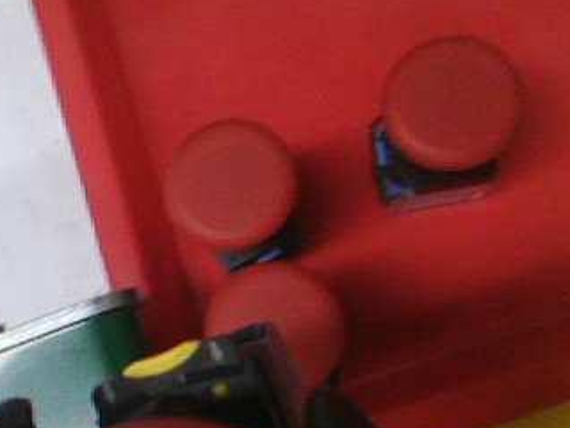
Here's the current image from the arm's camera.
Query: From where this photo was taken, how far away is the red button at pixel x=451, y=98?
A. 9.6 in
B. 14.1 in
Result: A
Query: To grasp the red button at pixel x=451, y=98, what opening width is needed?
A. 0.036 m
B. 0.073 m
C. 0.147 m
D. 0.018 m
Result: A
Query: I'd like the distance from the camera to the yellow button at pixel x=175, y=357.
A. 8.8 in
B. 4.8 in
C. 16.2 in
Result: B
